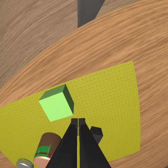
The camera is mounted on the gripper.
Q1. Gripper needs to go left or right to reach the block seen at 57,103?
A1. left

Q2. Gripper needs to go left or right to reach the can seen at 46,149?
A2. left

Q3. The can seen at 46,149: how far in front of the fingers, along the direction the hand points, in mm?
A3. 101

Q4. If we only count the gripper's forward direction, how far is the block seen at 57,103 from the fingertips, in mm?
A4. 114

